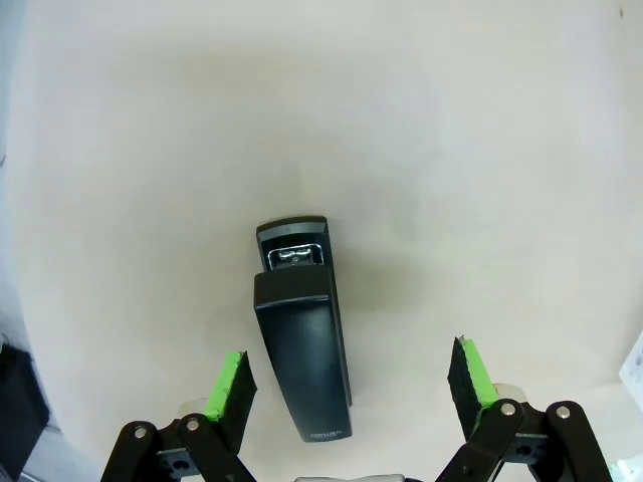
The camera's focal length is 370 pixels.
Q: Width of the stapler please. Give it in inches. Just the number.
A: 1.2
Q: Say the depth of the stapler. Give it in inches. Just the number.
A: 5.3
